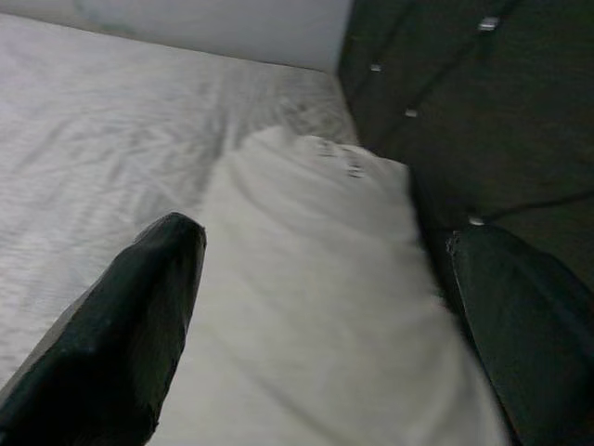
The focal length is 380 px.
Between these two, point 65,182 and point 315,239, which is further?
point 65,182

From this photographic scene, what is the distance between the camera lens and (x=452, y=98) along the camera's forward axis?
52.8cm

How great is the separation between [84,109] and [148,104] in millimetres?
135

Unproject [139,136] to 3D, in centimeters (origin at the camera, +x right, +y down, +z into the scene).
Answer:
(-33.3, -17.8, 78.0)

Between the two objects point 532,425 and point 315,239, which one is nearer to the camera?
point 532,425

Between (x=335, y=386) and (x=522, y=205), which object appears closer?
(x=335, y=386)

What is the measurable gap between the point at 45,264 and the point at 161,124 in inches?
16.55

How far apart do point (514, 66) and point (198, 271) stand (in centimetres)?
44.9

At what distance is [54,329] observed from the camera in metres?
0.058

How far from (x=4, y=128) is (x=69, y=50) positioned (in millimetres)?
429

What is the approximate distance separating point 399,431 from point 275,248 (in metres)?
0.197

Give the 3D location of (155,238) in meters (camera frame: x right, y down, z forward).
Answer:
(-0.031, 0.004, 0.080)

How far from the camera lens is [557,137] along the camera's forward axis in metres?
0.346

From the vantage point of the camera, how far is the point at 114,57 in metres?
1.038

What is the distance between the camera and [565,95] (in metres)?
0.343

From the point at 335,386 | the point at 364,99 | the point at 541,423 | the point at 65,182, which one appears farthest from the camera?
the point at 364,99

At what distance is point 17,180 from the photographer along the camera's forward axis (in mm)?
612

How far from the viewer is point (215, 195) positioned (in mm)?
509

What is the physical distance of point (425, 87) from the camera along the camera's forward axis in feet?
1.995

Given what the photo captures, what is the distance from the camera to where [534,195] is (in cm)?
36.5

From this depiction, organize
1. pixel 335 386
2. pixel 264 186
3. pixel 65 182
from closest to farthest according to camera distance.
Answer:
pixel 335 386 → pixel 264 186 → pixel 65 182

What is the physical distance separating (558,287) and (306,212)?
0.371 metres

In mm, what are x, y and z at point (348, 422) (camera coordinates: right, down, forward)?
(36, 146, 274)
